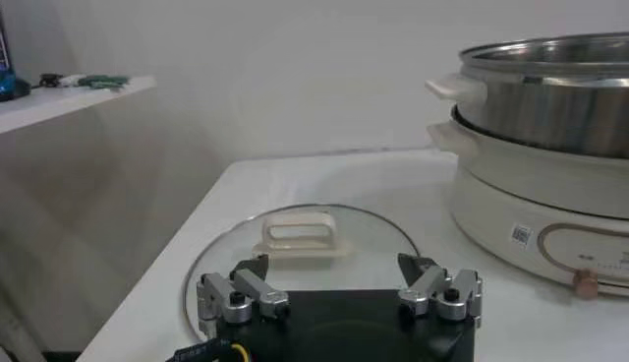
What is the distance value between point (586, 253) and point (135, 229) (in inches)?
37.33

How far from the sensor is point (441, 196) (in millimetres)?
526

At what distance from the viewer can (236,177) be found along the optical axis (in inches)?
26.79

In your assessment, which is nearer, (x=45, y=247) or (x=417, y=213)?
(x=417, y=213)

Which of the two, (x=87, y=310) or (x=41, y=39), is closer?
(x=41, y=39)

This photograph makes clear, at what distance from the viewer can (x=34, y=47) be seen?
2.257 feet

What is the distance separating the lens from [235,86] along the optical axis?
69.4 centimetres

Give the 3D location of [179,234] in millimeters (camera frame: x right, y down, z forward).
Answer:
(-209, 74, 500)

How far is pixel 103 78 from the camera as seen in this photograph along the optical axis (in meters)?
0.525

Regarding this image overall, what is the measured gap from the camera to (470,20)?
1.979 ft

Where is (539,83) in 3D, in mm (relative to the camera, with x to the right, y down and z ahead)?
(192, -88, 274)

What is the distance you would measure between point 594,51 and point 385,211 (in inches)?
14.08

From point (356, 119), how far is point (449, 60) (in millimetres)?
216

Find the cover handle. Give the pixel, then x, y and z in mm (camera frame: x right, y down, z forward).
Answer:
(300, 236), at (-17, 60, 389)

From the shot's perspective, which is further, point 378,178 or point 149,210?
point 149,210

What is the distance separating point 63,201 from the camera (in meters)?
0.858

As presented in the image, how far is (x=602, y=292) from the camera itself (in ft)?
1.008

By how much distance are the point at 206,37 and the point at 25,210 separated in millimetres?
716
